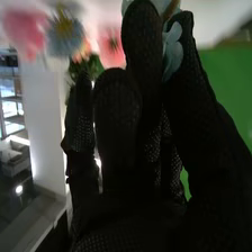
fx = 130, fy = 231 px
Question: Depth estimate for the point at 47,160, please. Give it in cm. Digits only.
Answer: 302.0

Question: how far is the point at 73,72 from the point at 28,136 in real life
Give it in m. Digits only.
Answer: 1.490

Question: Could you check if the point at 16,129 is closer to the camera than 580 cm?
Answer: Yep.

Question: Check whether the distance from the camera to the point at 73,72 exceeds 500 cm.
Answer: Nope.

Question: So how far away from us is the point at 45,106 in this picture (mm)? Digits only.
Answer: 2827

